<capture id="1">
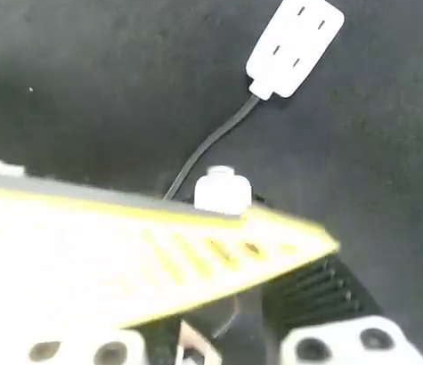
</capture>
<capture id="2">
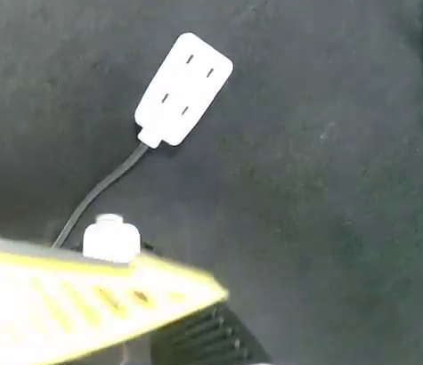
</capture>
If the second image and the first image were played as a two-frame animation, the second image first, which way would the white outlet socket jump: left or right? Right.
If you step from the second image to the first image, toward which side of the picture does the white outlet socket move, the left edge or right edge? Right edge.
